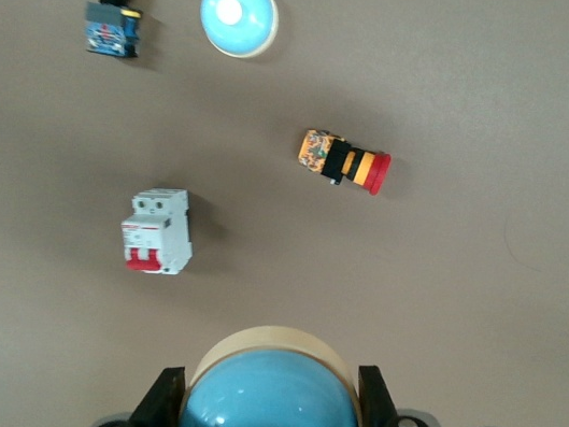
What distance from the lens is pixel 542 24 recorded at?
1.073ft

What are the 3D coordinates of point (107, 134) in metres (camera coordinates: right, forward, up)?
(-0.175, 0.419, 0.077)

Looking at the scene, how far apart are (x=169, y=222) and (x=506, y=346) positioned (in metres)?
0.356

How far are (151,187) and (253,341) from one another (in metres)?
0.319

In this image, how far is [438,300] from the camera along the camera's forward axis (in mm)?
408

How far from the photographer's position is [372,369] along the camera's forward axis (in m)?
0.146

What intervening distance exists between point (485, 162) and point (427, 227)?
0.077 meters

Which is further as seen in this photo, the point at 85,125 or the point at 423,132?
the point at 85,125

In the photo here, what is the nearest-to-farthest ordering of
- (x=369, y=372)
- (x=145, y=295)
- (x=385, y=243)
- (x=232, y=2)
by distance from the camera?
(x=369, y=372) → (x=232, y=2) → (x=385, y=243) → (x=145, y=295)

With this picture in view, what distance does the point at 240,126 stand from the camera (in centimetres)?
39.3

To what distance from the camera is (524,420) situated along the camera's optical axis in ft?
1.413

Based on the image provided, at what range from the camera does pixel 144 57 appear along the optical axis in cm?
39.0

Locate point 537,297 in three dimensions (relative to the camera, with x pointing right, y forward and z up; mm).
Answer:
(245, 390, -81)

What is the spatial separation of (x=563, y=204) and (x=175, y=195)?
35.4 centimetres

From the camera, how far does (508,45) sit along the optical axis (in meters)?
0.336

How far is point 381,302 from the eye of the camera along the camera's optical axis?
41.9 cm

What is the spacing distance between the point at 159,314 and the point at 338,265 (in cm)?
21.3

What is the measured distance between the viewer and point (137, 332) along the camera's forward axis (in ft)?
1.589

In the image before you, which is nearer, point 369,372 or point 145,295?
point 369,372

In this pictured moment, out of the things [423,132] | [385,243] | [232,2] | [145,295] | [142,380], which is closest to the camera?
[232,2]

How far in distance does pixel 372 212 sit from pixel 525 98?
16.0 centimetres

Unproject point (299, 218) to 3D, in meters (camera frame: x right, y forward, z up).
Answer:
(0.015, 0.409, -0.006)

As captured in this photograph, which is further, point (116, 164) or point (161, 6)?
point (116, 164)
